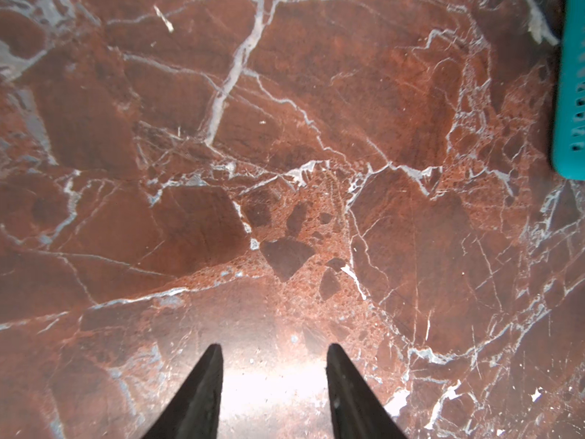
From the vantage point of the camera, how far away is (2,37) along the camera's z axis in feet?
0.302

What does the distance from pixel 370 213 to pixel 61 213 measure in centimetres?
16.4

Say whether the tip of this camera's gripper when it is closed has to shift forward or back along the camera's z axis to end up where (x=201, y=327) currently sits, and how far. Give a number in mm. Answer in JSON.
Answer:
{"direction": "forward", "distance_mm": 33}

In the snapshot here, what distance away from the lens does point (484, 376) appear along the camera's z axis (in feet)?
0.691

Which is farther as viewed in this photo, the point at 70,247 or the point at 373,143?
the point at 373,143

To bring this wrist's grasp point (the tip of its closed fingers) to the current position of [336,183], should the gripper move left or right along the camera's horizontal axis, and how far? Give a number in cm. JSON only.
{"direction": "right", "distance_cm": 3.4}

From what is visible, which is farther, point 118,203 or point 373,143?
point 373,143

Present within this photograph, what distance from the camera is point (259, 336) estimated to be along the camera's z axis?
0.457 ft

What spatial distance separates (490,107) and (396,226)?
4.65 inches

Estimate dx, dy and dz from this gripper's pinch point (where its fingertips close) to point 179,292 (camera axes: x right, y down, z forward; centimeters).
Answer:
(-5.1, -1.6, 2.8)

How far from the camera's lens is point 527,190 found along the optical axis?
0.712 ft

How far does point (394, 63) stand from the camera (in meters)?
0.163

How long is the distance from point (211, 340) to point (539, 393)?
29.8 cm

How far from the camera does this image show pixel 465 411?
0.205 meters

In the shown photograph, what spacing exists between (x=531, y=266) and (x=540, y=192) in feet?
0.195

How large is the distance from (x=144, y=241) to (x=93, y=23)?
3.71 inches

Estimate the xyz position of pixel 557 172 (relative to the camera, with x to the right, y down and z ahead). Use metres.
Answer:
(0.227, -0.038, 0.230)

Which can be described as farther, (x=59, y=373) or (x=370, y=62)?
(x=370, y=62)

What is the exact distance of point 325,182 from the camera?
0.491ft

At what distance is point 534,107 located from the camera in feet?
0.703

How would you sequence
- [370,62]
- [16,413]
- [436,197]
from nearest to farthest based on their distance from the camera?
[16,413] → [370,62] → [436,197]

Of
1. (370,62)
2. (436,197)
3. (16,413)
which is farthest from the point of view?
(436,197)

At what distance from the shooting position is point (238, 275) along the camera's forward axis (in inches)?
5.25

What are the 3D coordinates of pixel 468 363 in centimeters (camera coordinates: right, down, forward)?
(13.6, 10.5, 20.3)

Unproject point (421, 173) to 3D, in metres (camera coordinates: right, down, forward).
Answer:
(0.087, -0.030, 0.176)

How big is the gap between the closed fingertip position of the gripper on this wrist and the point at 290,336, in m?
0.055

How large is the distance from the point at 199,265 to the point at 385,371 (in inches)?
5.60
